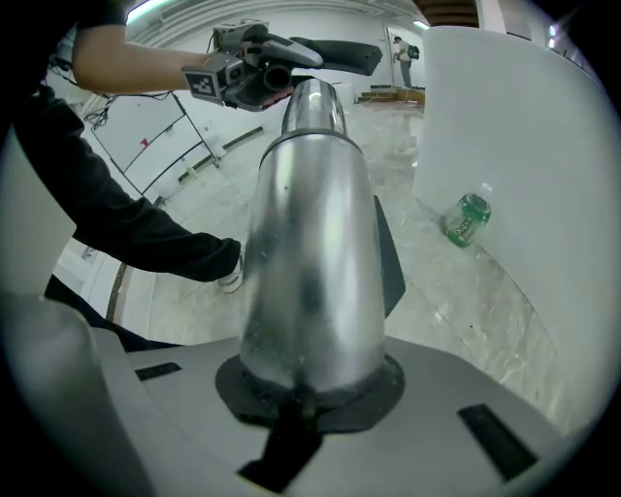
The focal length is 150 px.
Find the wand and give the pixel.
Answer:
(308, 243)

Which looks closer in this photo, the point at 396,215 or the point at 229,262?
the point at 229,262

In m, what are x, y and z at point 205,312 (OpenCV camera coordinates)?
(-0.411, 0.231, 0.455)

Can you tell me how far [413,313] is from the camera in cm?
31.2

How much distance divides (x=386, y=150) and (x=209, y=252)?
1068 millimetres

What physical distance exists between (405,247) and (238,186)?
1.089 m

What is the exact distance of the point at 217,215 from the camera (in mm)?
810

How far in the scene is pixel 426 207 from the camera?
1.554ft

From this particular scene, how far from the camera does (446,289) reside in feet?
1.031

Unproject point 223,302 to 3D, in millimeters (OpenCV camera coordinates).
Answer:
(-323, 184, 460)

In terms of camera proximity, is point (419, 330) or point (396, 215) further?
point (396, 215)

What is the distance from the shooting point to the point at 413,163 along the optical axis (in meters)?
0.642

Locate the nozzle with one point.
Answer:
(326, 53)

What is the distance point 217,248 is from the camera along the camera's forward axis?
394mm

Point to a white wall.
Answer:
[524, 145]

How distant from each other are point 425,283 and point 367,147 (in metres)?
0.943

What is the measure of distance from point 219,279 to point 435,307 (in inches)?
25.20

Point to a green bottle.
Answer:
(469,217)

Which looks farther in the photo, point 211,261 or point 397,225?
point 397,225

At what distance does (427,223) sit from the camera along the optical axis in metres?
0.436

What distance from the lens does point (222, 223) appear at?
74.1 cm
